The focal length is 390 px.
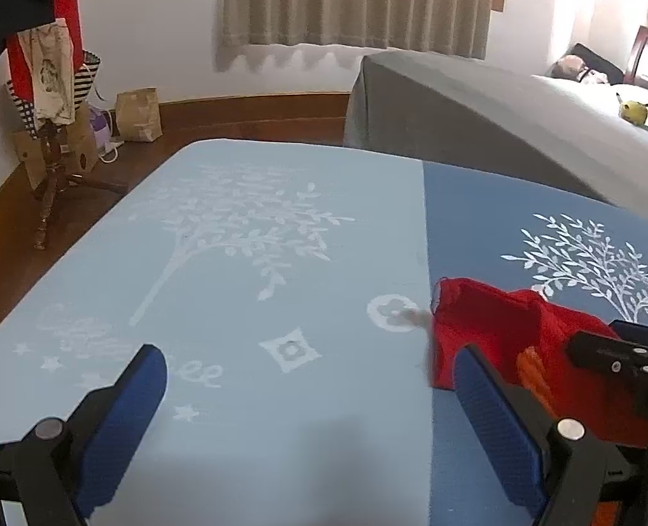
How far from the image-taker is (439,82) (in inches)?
43.65

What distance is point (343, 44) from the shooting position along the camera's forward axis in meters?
1.80

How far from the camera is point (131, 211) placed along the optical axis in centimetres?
31.0

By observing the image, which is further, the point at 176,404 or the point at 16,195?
the point at 16,195

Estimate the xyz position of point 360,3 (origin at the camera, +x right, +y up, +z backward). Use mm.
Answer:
(197, 1300, -1649)

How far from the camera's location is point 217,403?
0.588 feet

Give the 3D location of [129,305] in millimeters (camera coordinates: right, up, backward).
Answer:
(-122, -28, -225)

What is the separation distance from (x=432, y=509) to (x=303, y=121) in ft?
6.93

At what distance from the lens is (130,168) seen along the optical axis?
5.088 ft

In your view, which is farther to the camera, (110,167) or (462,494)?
(110,167)

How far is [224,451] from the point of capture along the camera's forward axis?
0.16 meters

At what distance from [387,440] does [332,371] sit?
0.05 meters

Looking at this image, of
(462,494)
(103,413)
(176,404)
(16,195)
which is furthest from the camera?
(16,195)

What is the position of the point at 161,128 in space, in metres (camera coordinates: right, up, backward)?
(-0.833, 0.686, -1.799)

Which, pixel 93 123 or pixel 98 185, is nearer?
pixel 98 185

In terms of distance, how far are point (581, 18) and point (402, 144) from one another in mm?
2371

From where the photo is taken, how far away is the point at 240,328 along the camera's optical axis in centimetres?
21.9

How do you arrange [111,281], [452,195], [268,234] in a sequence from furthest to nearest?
[452,195] > [268,234] > [111,281]

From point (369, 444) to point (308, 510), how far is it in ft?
0.14

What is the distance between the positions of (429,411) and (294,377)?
7.2cm

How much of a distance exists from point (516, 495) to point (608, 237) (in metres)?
0.37

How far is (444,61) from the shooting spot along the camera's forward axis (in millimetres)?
1335

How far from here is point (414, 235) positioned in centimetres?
30.4
